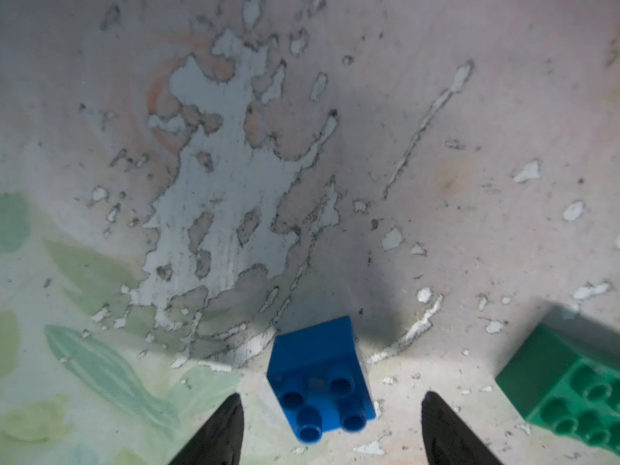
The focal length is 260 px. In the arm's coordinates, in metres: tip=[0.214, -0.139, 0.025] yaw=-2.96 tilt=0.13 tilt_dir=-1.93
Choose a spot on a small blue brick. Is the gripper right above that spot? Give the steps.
Small blue brick: pixel (318, 374)
Where the gripper would land: (332, 396)
Error right in the picture ≈ -0.005 m
Error up in the picture ≈ 0.013 m
Picture right, in the arm's axes = (cos(yaw), sin(yaw)) = (cos(-2.96), sin(-2.96)) = (-0.984, -0.181)
Picture up, in the arm's axes = (-sin(yaw), cos(yaw)) = (0.181, -0.984)
Move = error right × picture right + error up × picture up = -0.005 × (-0.984, -0.181) + 0.013 × (0.181, -0.984) = (0.007, -0.012) m
New position = tip + move = (0.214, -0.139) + (0.007, -0.012) = (0.221, -0.151) m
Distance to move = √(0.007² + (-0.012)²) = 0.014 m
Lined up (within 0.02 m)? 0.014 < 0.02, so yes
